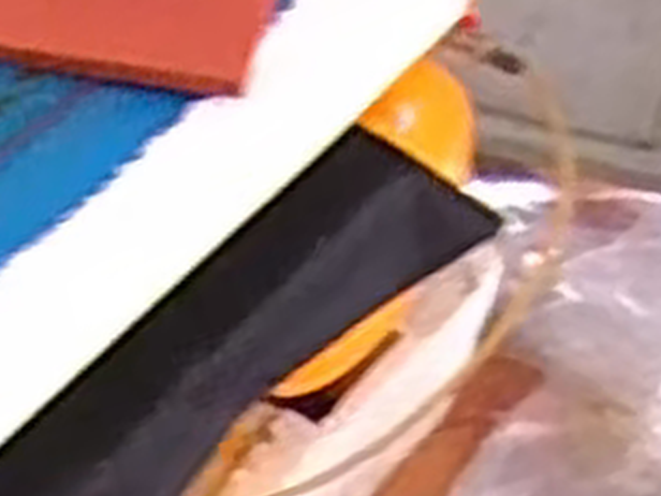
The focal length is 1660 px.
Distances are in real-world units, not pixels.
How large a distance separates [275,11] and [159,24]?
4.4 cm

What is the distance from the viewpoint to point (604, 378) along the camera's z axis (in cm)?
173.7

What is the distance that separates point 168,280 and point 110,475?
0.336ft

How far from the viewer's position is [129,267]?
0.551m

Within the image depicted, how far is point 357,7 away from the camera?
2.069ft

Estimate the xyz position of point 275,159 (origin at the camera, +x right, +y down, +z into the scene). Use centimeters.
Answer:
(-2.0, -3.1, 59.5)

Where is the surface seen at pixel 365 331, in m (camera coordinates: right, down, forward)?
(0.030, 0.075, 1.510)

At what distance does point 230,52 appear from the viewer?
22.77 inches

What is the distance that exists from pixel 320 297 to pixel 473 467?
3.487ft

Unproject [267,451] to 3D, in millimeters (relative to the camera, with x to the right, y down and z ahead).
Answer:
(-53, 173, 1417)

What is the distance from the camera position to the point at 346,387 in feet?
4.916

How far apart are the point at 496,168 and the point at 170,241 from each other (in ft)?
4.433

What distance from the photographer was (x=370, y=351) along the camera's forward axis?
1502 millimetres

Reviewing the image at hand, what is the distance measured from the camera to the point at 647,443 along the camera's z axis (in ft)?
5.333

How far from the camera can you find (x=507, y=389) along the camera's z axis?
1752 mm

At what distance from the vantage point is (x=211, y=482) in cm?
137.2
